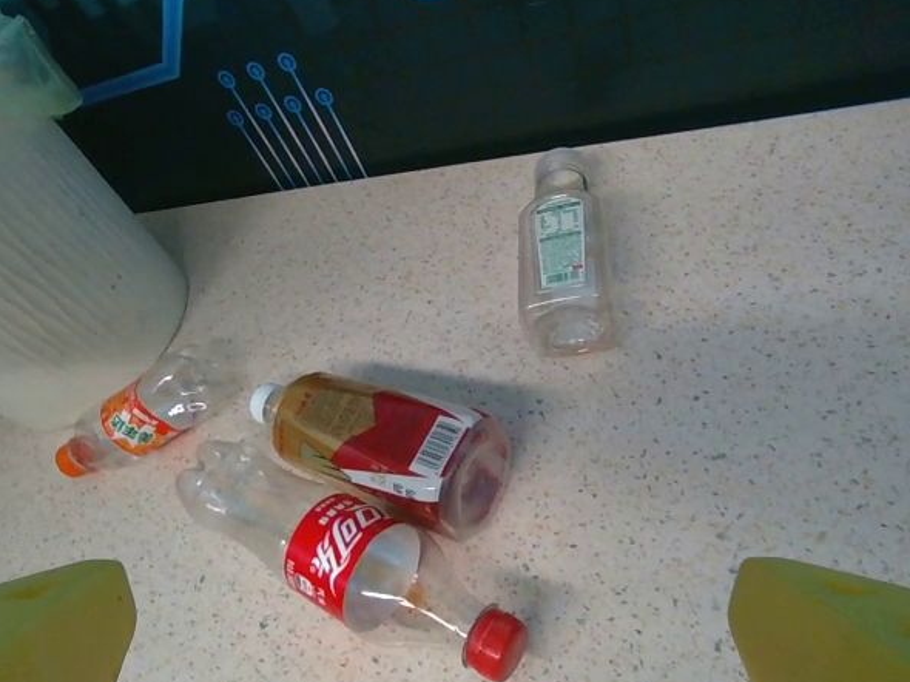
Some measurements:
Seen from the camera, would moving leftward make the gripper's sideways miss of the orange-labelled bottle at 133,422 worse?
no
Which direction in the picture, left or right, would the red-capped bottle at 341,560 travel if it were pushed directly away from the gripper?
left
To give the red-capped bottle at 341,560 more sideways clearance from the orange-labelled bottle at 133,422, which way should the red-capped bottle at 341,560 be slid in the image, right or left?
right
